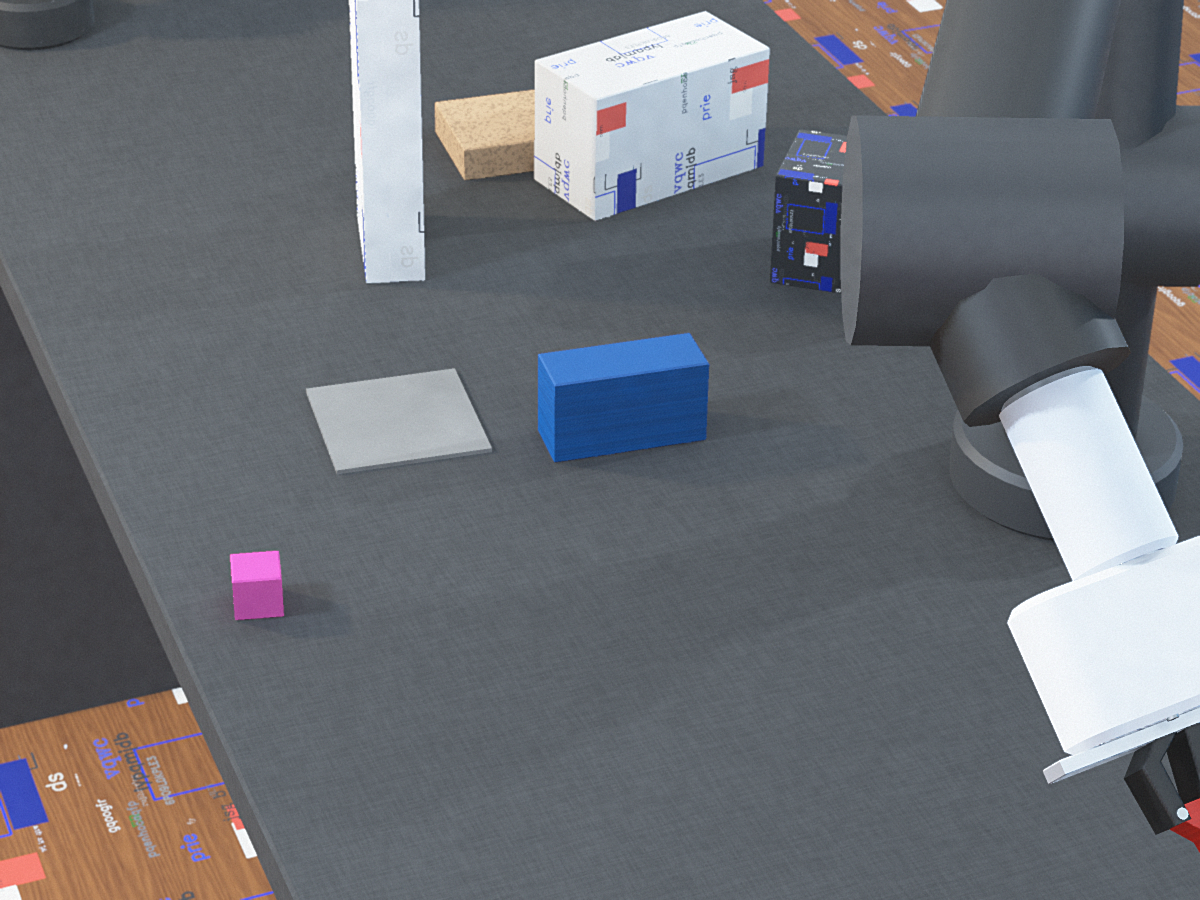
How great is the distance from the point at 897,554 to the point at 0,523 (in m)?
1.126

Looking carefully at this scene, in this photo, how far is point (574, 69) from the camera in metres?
1.736

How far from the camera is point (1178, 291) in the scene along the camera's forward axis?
3.156m

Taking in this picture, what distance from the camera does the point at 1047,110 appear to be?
1.109 metres

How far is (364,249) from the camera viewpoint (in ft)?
5.499

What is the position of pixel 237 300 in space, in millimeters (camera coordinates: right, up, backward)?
(-217, 90, -1659)

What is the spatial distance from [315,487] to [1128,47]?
48.5 centimetres

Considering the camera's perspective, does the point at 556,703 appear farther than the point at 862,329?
Yes

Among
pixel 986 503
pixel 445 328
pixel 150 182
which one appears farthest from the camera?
pixel 150 182

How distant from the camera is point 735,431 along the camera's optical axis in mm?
1546

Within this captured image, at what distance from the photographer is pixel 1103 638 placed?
41.35 inches

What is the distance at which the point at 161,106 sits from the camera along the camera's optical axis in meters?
1.876

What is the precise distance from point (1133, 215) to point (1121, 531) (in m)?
0.344

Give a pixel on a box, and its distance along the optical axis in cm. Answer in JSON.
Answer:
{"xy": [650, 114], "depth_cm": 173.4}

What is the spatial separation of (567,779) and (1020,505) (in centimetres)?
31.1

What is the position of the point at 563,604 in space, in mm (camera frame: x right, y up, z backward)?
(-19, -78, -1407)

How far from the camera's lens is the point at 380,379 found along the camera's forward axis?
1.581m

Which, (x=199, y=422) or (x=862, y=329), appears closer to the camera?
(x=862, y=329)
